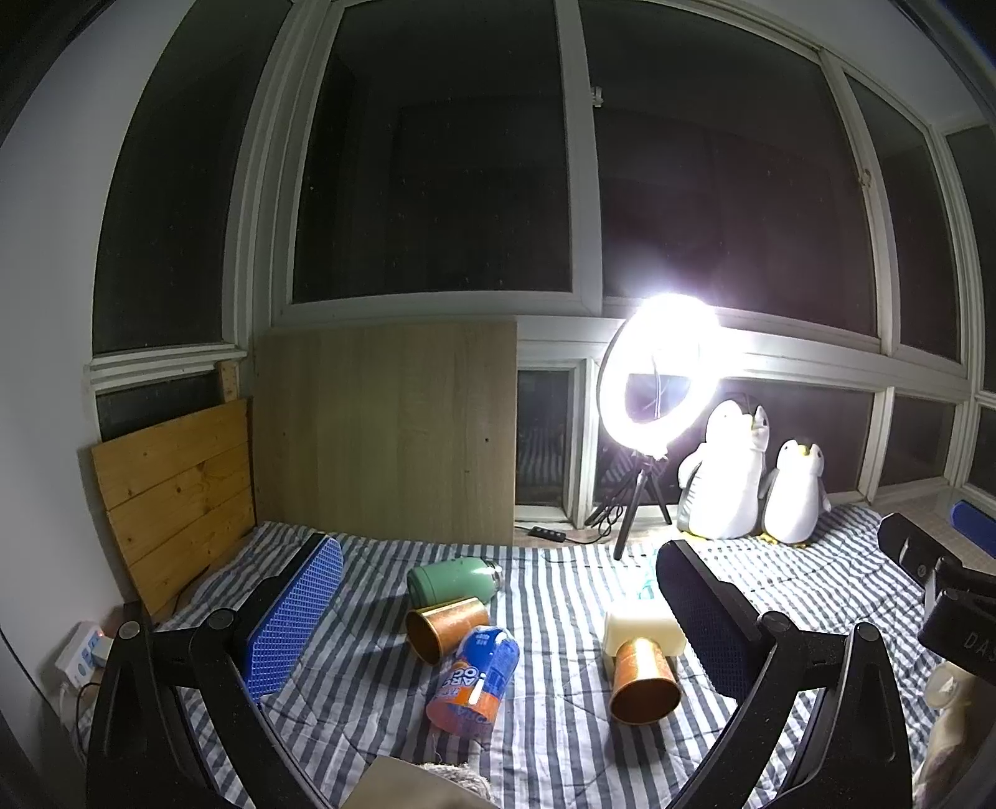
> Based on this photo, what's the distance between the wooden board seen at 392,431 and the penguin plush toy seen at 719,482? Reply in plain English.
Straight-line distance, the wooden board seen at 392,431 to the penguin plush toy seen at 719,482: 25.1 inches.
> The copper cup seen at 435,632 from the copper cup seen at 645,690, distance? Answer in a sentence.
The distance from the copper cup seen at 435,632 to the copper cup seen at 645,690 is 9.4 inches.
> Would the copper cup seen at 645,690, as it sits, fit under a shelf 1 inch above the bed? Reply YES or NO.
NO.
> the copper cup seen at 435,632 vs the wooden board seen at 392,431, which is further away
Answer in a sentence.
Of the copper cup seen at 435,632 and the wooden board seen at 392,431, the one farther from the camera is the wooden board.
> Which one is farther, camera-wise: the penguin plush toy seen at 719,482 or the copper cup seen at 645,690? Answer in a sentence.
Of the penguin plush toy seen at 719,482 and the copper cup seen at 645,690, the one farther from the camera is the penguin plush toy.
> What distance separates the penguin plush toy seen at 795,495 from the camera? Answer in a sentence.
Along the camera's viewing axis, the penguin plush toy seen at 795,495 is 22.6 inches out.
